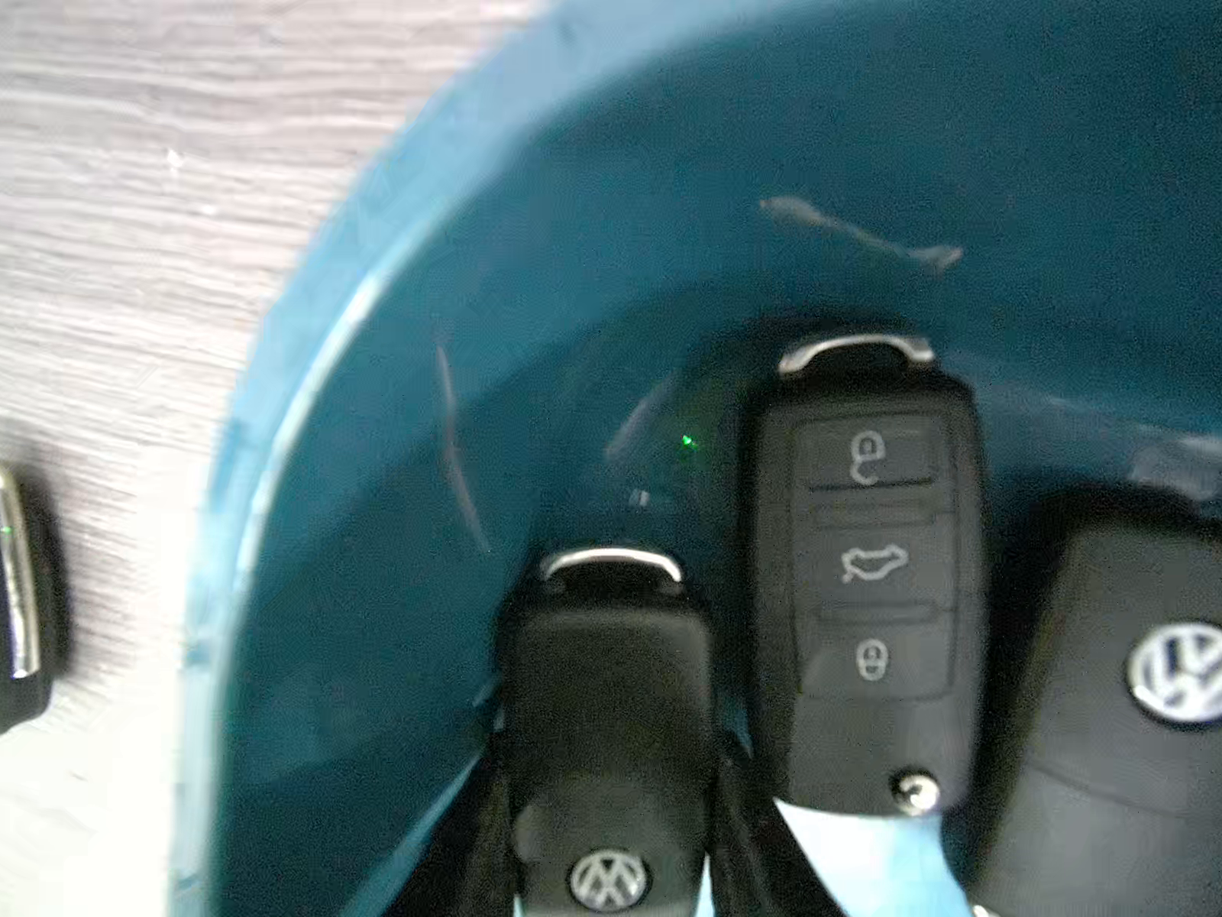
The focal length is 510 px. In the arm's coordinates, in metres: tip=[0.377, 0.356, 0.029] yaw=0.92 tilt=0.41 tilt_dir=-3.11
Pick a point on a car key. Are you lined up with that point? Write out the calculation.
Car key: at (612, 714)
Going straight down, the gripper lands at: (633, 754)
Error right in the image: about 0.003 m
Error up in the image: about 0.020 m
Image right, in the arm's axes = (cos(yaw), sin(yaw)) = (cos(0.92), sin(0.92)) = (0.606, 0.796)
Image up, in the arm's axes = (-sin(yaw), cos(yaw)) = (-0.796, 0.606)
Move = error right * image right + error up * image up = 0.003 * (0.606, 0.796) + 0.020 * (-0.796, 0.606) = (-0.014, 0.015) m
Goal = tip + move = (0.377, 0.356) + (-0.014, 0.015) = (0.363, 0.371) m
Length of the move = sqrt((-0.014)^2 + 0.015^2) = 0.021 m
Lined up (within 0.02 m)? 0.021 >= 0.02, so no
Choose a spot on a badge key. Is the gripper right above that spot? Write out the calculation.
Badge key: at (1187, 698)
Going straight down, the gripper lands at: (633, 754)
Error right in the image: about 0.072 m
Error up in the image: about 0.029 m
Image right, in the arm's axes = (cos(yaw), sin(yaw)) = (cos(0.92), sin(0.92)) = (0.606, 0.796)
Image up, in the arm's axes = (-sin(yaw), cos(yaw)) = (-0.796, 0.606)
Move = error right * image right + error up * image up = 0.072 * (0.606, 0.796) + 0.029 * (-0.796, 0.606) = (0.021, 0.075) m
Goal = tip + move = (0.377, 0.356) + (0.021, 0.075) = (0.398, 0.431) m
Length of the move = sqrt(0.021^2 + 0.075^2) = 0.078 m
Lined up (within 0.02 m)? 0.078 >= 0.02, so no
